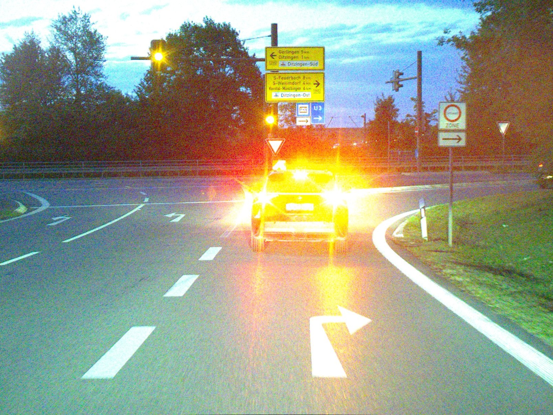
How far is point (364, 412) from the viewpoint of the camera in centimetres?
801

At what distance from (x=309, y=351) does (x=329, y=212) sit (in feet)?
35.7

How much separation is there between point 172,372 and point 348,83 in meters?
41.0

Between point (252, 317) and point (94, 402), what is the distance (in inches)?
196

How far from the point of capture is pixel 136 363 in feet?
32.8

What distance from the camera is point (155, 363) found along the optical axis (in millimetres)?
10003

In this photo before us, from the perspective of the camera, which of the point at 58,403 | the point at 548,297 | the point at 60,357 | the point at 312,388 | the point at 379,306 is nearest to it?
the point at 58,403

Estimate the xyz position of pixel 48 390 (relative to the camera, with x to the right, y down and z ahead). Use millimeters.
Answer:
(-1702, 1363, 8857)

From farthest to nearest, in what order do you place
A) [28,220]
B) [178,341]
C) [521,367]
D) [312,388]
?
[28,220] → [178,341] → [521,367] → [312,388]

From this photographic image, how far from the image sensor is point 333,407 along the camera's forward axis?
811cm

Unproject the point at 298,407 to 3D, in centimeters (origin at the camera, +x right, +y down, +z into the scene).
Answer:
(15, 135, 808)

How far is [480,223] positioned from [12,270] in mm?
17805

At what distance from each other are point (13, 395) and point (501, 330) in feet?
18.6

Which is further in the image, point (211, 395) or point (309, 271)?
point (309, 271)

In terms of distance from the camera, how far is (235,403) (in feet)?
27.0

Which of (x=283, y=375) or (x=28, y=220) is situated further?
(x=28, y=220)

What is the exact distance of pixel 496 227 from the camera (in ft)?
106

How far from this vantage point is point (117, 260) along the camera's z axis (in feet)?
70.8

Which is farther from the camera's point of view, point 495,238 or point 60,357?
point 495,238

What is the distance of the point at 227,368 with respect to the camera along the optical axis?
972 cm

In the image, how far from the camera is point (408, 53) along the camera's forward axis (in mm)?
25501

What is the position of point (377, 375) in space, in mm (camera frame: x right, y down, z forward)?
(812, 1337, 9531)

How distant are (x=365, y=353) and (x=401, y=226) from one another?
841 inches
